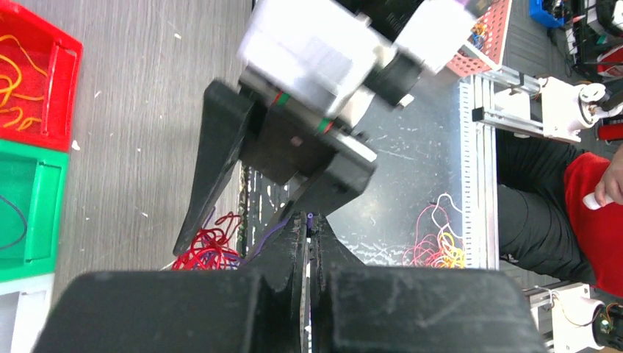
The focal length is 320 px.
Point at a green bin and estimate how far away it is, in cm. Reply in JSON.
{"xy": [33, 165], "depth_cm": 32.8}
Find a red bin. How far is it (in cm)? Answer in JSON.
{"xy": [40, 51], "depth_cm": 33.1}
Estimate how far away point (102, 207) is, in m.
0.363
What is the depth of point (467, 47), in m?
0.585
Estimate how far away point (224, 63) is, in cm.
44.4
